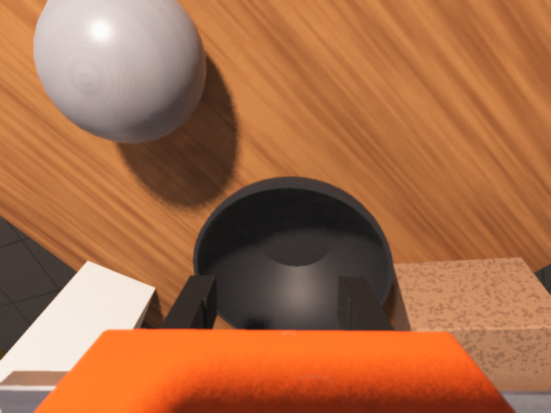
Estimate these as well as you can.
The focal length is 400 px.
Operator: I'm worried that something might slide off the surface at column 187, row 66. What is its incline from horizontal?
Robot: About 65 deg
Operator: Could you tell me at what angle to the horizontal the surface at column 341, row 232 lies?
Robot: About 39 deg
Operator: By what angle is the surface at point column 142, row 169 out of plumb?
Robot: About 90 deg
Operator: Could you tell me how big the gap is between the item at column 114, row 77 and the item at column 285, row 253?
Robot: About 3.3 centimeters
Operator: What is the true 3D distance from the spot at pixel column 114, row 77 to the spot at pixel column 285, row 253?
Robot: About 11.8 centimeters
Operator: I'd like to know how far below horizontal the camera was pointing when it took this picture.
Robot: About 61 deg
